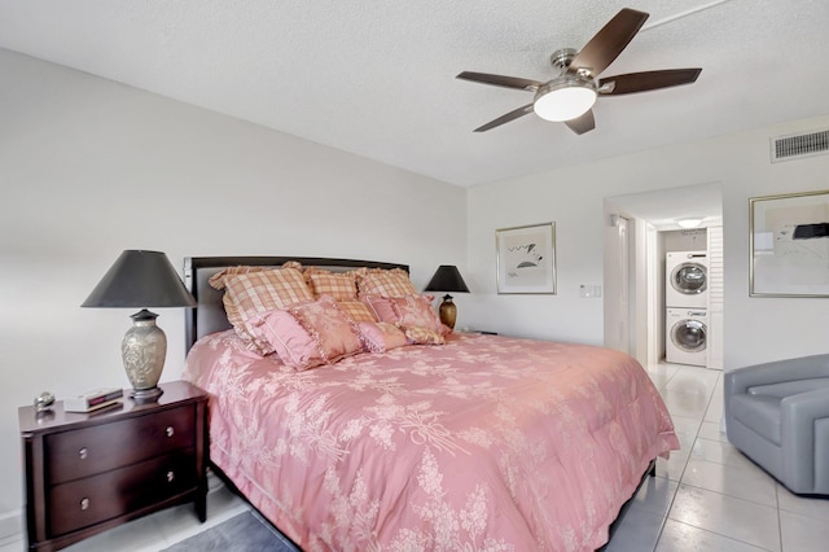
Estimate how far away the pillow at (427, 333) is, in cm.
252.9
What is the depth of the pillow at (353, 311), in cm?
255.9
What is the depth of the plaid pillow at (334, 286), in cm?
274.0
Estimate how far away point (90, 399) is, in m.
1.603
